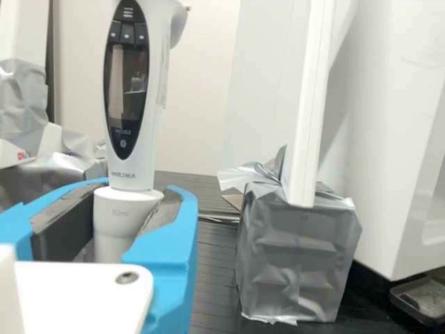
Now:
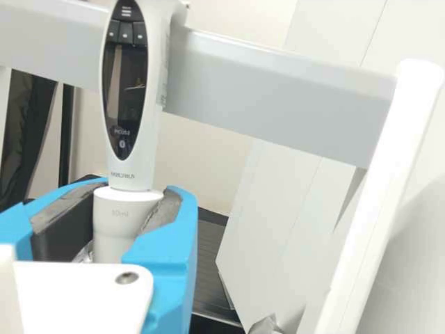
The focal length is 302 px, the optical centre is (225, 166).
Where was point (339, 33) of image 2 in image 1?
out of view
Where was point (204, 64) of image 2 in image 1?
out of view
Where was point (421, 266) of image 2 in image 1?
[371, 29]
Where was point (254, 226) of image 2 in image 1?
[246, 119]
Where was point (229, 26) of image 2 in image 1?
[191, 19]
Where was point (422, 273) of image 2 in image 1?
[372, 32]
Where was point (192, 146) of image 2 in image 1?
[172, 133]
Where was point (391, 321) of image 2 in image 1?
[361, 82]
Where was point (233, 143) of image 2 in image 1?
[210, 123]
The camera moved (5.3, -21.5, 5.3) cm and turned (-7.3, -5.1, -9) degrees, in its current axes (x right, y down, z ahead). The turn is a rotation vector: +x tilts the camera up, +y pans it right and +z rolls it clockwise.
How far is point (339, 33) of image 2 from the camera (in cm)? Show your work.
Same point in image 1: out of view, so can't triangulate
Estimated depth ≈ 31.0 cm
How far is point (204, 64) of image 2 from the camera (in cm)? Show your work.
Same point in image 1: out of view, so can't triangulate
Estimated depth ≈ 17.6 cm
